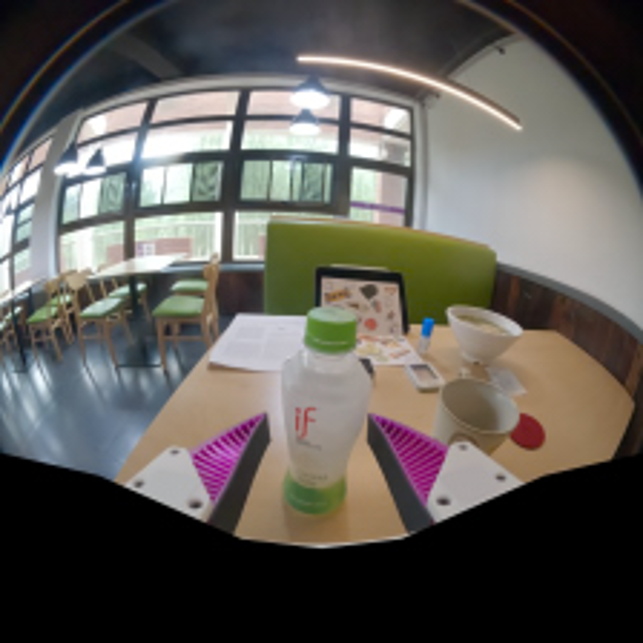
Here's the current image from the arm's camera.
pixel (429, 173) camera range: 2.5 m
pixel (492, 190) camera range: 1.5 m
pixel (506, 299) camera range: 1.2 m
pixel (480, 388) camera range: 0.3 m
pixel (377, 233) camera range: 1.2 m
